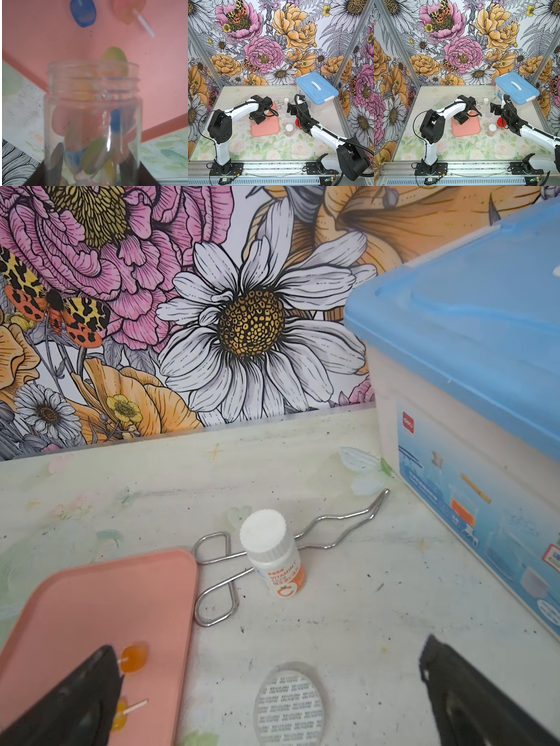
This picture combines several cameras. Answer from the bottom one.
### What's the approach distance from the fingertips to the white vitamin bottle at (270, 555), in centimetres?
Approximately 14.1 centimetres.

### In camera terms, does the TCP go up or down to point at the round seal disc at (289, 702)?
Down.

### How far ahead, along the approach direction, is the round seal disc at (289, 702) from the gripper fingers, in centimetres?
Approximately 8.7 centimetres.

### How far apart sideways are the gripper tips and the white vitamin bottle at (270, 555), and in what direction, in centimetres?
Left: 0.4 centimetres.

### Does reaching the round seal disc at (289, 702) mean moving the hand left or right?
Right.

